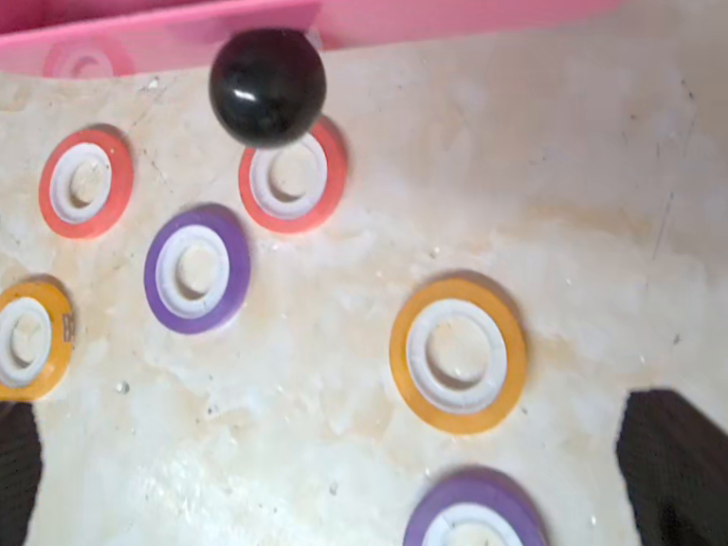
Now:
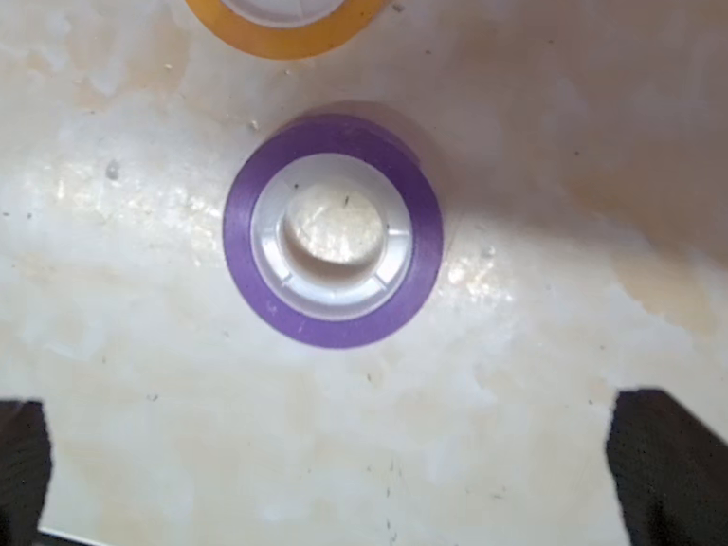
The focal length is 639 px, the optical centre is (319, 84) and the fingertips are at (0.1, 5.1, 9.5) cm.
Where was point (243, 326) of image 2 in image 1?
out of view
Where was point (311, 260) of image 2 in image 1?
out of view
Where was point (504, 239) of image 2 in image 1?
out of view
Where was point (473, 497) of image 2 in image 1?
out of view
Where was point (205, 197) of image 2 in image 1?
[391, 520]
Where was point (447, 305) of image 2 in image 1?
out of view
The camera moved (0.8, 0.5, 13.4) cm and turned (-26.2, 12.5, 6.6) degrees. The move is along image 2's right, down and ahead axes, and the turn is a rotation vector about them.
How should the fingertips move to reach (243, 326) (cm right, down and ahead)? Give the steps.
In image 1: out of view, so can't triangulate
Depth by eye ≈ 17.1 cm
Right of the camera ≈ -2.1 cm
Down from the camera ≈ 6.1 cm
Offset = (right, down, depth) - fingertips = (-2.1, 6.1, 17.1) - (0.1, 5.1, 9.5) = (-2.2, 1.0, 7.6) cm
Between the fingers? no
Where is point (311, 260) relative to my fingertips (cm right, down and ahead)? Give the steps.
In image 1: out of view, so can't triangulate
Depth by eye ≈ 16.4 cm
Right of the camera ≈ -0.2 cm
Down from the camera ≈ 4.2 cm
Offset = (right, down, depth) - fingertips = (-0.2, 4.2, 16.4) - (0.1, 5.1, 9.5) = (-0.3, -0.9, 6.9) cm
Between the fingers? no
